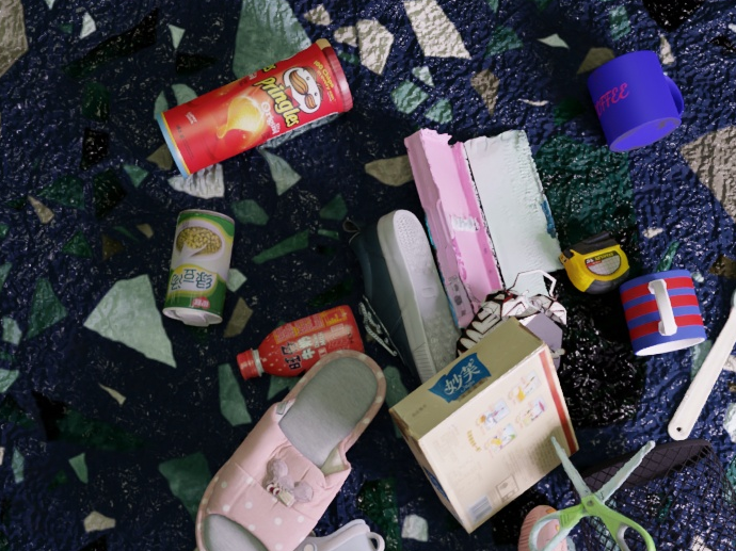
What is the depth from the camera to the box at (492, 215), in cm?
110.8
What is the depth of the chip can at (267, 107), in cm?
113.4
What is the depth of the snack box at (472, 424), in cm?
98.6
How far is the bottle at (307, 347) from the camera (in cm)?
108.9
